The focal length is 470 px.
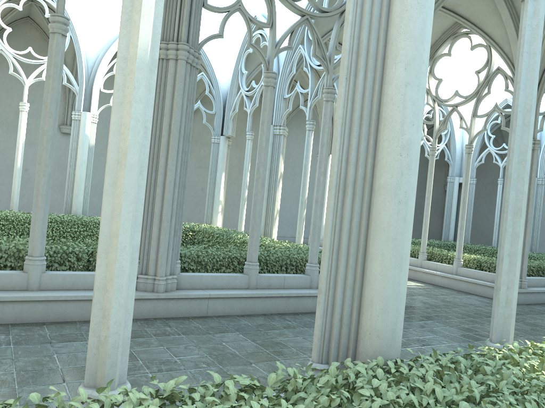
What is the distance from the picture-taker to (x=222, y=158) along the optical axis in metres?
16.6

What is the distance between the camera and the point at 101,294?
7.74ft

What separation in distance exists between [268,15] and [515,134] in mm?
5270

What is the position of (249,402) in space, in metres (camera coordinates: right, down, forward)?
(-0.11, 0.92, 2.19)

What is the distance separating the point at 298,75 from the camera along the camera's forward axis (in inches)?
752

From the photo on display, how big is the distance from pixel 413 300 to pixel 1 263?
8.06m

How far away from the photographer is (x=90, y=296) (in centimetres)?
635

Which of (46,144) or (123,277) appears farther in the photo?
(46,144)

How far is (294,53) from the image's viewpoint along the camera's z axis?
13.0 meters

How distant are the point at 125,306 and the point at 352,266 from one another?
4.69 ft

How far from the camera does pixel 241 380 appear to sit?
2317 millimetres

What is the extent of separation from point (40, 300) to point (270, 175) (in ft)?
26.6

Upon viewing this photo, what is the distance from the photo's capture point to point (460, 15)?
487 inches

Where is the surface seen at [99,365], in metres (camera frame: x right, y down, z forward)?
(-0.86, 0.80, 2.35)

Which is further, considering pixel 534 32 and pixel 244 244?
pixel 244 244

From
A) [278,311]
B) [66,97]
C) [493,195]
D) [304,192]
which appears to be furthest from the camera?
[493,195]

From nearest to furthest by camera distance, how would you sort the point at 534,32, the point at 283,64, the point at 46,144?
1. the point at 534,32
2. the point at 46,144
3. the point at 283,64

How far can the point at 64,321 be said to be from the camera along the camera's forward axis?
6.24m

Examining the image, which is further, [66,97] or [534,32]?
[66,97]

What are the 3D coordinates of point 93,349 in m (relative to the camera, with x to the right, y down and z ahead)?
(-0.89, 0.73, 2.36)

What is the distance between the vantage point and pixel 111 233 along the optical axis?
236 centimetres

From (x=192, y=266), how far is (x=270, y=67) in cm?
365

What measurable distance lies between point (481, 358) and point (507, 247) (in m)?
1.28
